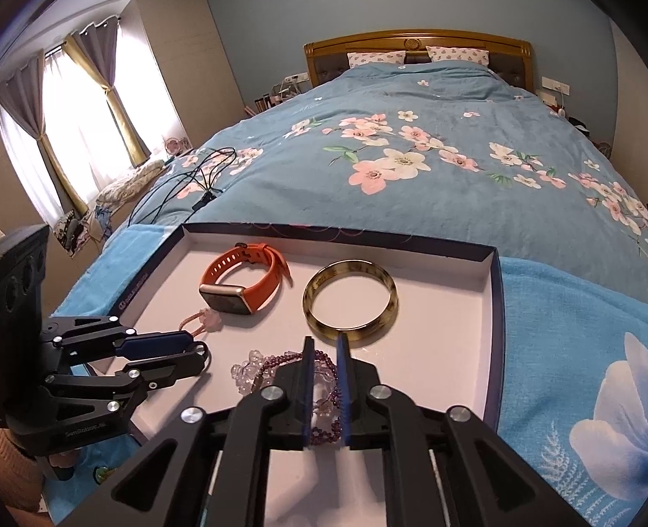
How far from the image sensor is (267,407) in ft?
0.223

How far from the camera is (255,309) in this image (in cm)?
17.7

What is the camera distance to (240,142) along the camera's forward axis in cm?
92.8

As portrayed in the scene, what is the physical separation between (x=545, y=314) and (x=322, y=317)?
0.152 meters

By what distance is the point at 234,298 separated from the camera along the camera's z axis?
6.63 inches

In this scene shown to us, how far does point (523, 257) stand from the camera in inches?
9.95

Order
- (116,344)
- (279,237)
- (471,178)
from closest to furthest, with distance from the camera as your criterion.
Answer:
(116,344) < (279,237) < (471,178)

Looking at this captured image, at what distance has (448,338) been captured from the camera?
13.5cm

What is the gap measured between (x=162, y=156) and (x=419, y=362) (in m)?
2.639

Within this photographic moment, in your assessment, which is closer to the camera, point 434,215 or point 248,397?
point 248,397

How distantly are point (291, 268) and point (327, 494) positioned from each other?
0.530ft

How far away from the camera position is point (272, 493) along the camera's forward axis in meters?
0.092

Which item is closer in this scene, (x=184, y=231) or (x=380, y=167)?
(x=184, y=231)

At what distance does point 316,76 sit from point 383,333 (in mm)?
2334

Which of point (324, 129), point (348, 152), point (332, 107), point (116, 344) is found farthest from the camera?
point (332, 107)

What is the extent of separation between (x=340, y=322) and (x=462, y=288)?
86 millimetres

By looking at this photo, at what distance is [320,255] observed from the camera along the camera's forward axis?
0.196m

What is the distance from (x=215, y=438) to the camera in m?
0.060

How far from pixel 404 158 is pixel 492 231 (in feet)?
0.688

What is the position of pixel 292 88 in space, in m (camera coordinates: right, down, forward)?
(-0.292, -1.650, 2.012)

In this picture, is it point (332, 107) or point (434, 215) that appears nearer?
point (434, 215)

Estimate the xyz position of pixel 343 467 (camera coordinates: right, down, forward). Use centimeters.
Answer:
(1.0, 10.1, 9.9)

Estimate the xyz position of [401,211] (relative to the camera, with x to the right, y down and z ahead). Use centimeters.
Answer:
(10.5, -7.2, 33.9)
